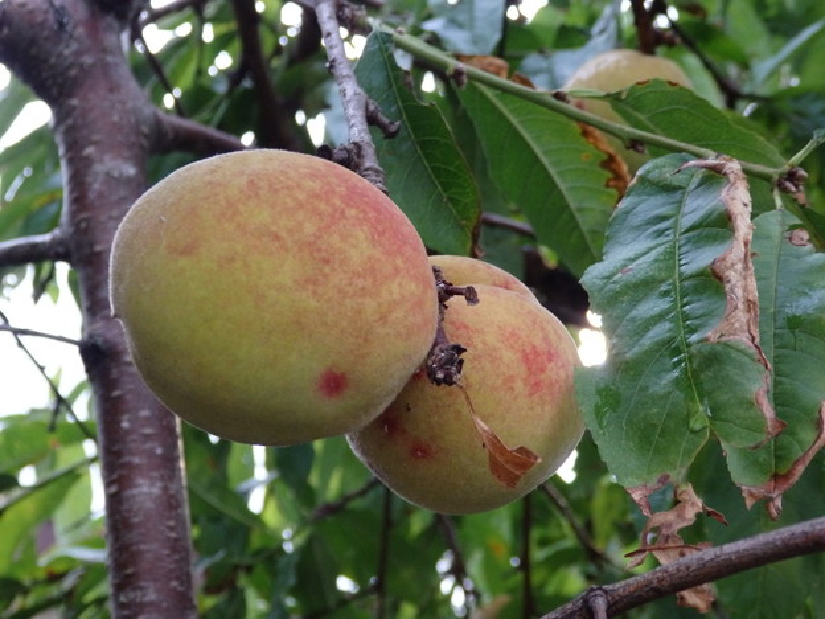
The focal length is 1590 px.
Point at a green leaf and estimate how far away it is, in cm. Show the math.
Pixel: (665, 332)
Edge pixels: (665, 472), (668, 158)
Apparent span = √((668 − 665)² + (472 − 158)²) = 314 px
Physical span ≈ 6.5 cm
Depth = focal length × physical span / apparent span = 1590 × 6.5 / 314 = 32.9 cm
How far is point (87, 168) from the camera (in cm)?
45.4
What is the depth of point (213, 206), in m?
0.303
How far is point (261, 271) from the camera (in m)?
0.295
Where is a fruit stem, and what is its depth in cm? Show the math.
Pixel: (442, 345)
Edge pixels: (440, 269), (443, 384)
Apparent span = √((443 − 440)² + (384 − 269)²) = 115 px
Physical span ≈ 2.3 cm
Depth = focal length × physical span / apparent span = 1590 × 2.3 / 115 = 31.8 cm
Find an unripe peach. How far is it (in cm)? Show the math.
Pixel: (273, 296)
Edge pixels: (114, 251), (431, 341)
Apparent span = √((431 − 114)² + (341 − 251)²) = 330 px
Physical span ≈ 6.3 cm
Depth = focal length × physical span / apparent span = 1590 × 6.3 / 330 = 30.4 cm
